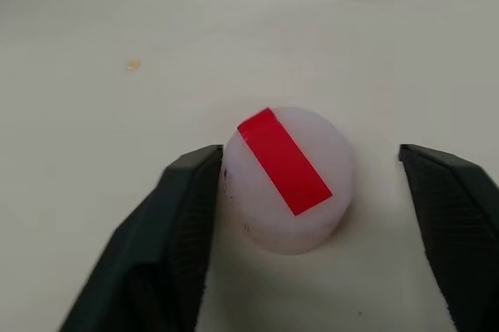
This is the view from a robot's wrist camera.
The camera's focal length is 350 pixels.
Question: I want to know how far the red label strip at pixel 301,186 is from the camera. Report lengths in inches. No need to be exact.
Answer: Its depth is about 3 in.

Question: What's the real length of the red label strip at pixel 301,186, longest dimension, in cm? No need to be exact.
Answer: I make the red label strip at pixel 301,186 about 3 cm.

